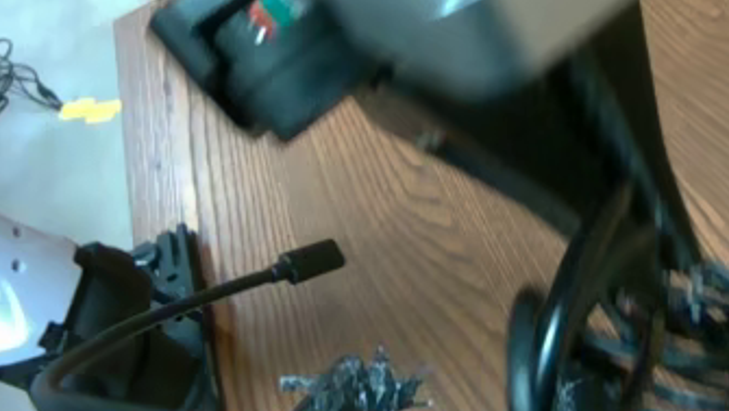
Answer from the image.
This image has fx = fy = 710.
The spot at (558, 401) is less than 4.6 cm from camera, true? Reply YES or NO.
NO.
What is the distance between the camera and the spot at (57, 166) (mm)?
2309 mm.
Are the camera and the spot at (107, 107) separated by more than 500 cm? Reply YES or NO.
NO.
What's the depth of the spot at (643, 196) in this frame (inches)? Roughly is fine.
5 in.
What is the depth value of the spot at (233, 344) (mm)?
571 mm.
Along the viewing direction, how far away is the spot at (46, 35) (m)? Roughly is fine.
2.83 m.
